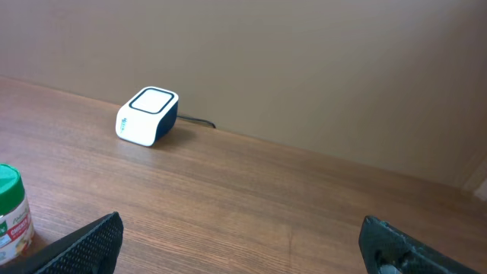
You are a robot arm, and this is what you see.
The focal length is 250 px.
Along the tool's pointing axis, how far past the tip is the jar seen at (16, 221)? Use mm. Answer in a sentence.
Only counting the approach direction, the jar seen at (16, 221) is forward of the fingertip plane by 111 millimetres.

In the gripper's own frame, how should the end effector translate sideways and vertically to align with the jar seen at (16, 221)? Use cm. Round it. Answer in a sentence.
The sideways and vertical offset from the gripper's axis to the jar seen at (16, 221) is 22 centimetres to the left and 11 centimetres down.

